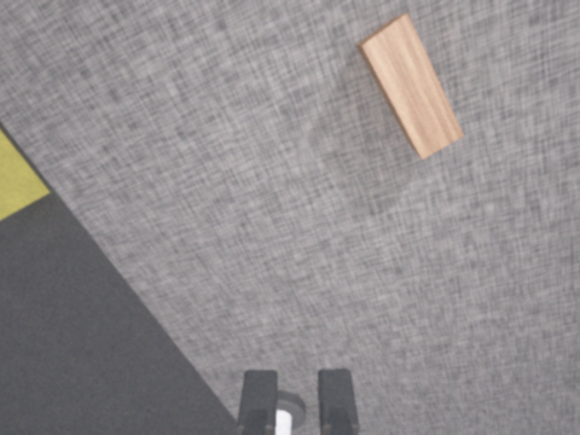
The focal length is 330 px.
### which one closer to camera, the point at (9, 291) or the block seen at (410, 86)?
the block seen at (410, 86)

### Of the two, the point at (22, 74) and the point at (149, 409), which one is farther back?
the point at (149, 409)

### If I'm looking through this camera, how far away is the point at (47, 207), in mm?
1382 mm

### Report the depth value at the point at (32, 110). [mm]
374 mm

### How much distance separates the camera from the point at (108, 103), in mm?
362 mm

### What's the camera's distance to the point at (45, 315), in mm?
1692 mm

